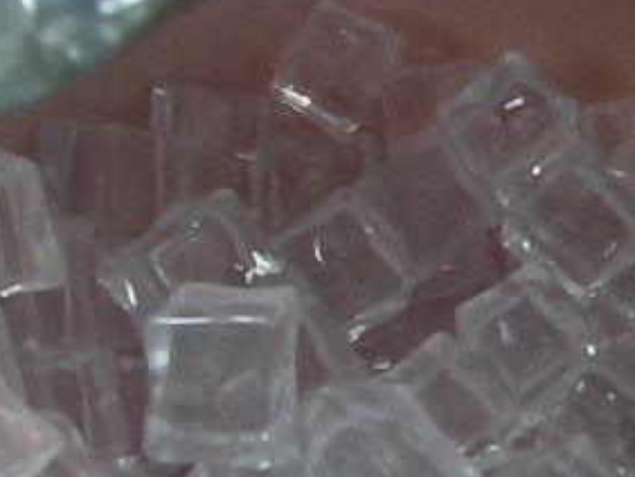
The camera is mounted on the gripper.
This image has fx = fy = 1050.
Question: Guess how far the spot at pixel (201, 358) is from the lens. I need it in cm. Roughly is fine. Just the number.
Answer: 18

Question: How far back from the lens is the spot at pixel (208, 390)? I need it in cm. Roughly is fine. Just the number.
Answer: 18

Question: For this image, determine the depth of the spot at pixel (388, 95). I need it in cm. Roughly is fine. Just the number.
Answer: 23

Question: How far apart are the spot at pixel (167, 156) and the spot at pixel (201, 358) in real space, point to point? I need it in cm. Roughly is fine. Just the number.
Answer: 6

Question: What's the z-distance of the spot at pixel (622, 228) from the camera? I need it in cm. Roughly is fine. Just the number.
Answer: 21

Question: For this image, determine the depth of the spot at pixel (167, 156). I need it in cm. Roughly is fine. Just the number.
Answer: 22

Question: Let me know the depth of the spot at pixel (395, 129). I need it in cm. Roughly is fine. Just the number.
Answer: 23

